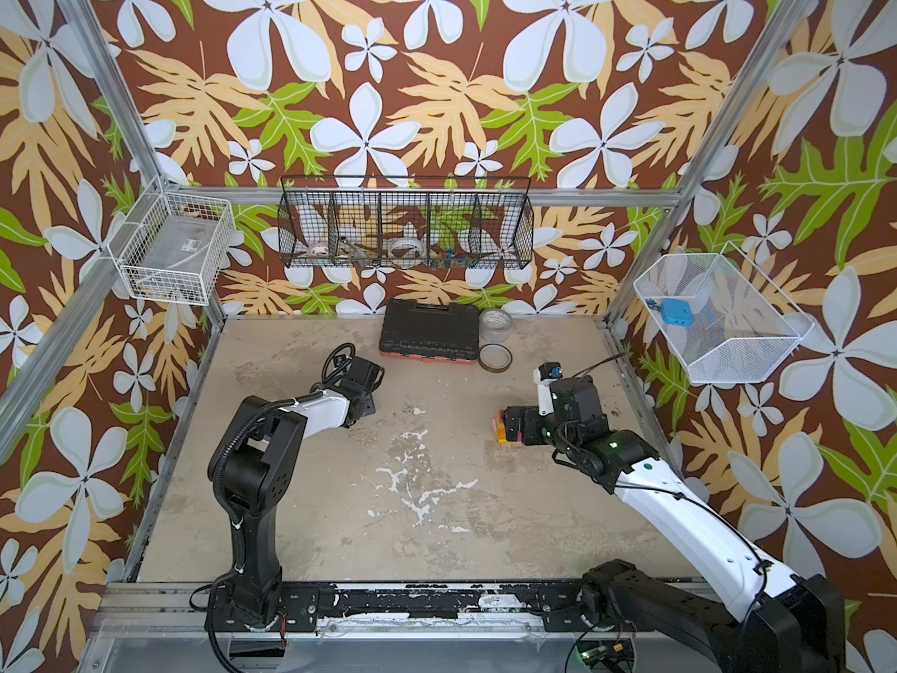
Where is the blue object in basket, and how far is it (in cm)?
(673, 311), 87.5 cm
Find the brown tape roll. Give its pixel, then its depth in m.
(492, 358), 1.123 m
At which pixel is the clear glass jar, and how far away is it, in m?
(494, 325), 1.207 m
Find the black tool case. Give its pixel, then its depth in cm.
(449, 333), 113.7 cm
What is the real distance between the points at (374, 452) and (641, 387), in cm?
76.3
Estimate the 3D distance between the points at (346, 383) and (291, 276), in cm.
48.9
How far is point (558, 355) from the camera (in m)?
1.150
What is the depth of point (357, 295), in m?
1.206
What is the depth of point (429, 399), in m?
1.046
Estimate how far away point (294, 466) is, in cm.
56.6
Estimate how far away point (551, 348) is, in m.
1.160
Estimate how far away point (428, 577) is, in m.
0.798
